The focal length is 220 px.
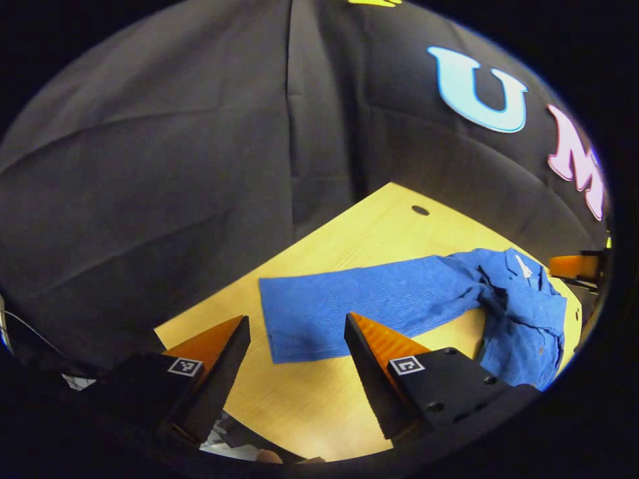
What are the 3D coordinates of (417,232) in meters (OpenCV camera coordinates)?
(0.185, -0.015, 0.372)

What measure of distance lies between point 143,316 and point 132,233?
0.935ft

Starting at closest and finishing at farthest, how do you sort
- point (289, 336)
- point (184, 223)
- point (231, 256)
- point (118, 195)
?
point (289, 336)
point (118, 195)
point (184, 223)
point (231, 256)

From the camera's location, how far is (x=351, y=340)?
12.3 centimetres

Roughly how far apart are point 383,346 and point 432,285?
0.673 feet

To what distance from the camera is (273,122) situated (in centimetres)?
50.8

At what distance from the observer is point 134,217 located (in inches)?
12.84

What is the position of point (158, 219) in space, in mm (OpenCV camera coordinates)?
(-359, -53, 376)

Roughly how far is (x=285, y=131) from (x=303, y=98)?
0.469ft

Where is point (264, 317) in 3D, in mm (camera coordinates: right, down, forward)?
(-54, 90, 198)

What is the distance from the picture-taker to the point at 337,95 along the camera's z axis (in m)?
0.544

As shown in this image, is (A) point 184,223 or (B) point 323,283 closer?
(B) point 323,283

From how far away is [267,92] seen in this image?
441 millimetres

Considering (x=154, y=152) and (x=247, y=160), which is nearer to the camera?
(x=154, y=152)

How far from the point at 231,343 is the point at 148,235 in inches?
17.37

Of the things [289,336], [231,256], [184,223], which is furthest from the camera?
[231,256]

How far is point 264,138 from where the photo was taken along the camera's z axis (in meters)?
0.516

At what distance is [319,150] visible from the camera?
2.189 ft

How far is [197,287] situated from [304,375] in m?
0.516

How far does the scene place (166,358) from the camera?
0.059 m

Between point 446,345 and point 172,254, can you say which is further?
point 172,254

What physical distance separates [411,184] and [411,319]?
21.31 inches

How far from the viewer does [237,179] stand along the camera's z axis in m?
0.509
